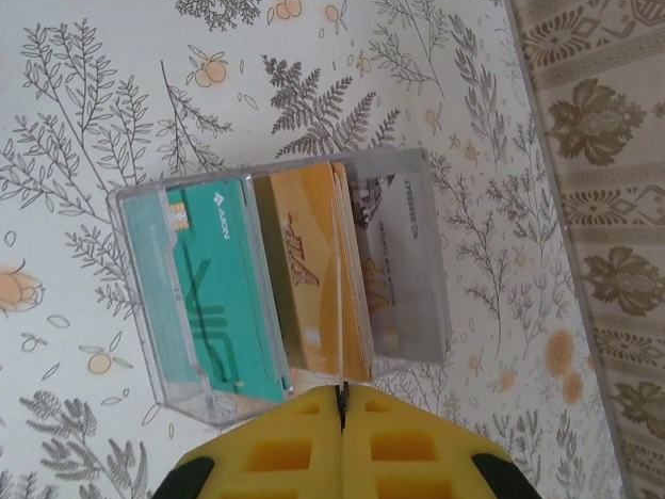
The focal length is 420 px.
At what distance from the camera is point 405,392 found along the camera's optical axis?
275mm

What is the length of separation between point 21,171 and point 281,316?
0.414 ft

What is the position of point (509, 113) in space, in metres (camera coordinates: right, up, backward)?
(0.134, 0.102, -0.311)

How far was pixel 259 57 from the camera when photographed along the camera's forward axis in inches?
8.56

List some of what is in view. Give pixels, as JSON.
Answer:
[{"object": "clear box", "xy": [135, 303]}]

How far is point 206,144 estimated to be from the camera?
207mm

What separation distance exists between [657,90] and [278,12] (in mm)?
258

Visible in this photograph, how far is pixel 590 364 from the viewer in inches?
14.83

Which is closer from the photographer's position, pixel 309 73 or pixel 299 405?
pixel 299 405

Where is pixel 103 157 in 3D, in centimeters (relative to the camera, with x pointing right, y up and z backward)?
(-10.2, 4.1, -18.6)

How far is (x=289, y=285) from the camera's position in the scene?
0.192m

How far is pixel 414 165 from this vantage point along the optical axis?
17.1 centimetres

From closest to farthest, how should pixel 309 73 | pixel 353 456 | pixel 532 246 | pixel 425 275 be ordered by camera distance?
pixel 353 456, pixel 425 275, pixel 309 73, pixel 532 246

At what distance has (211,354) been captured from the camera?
0.592 feet

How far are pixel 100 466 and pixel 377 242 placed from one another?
0.538 feet

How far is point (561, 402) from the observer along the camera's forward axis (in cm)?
35.8

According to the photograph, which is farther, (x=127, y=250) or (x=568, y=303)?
(x=568, y=303)

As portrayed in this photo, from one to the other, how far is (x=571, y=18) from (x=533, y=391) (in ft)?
0.952
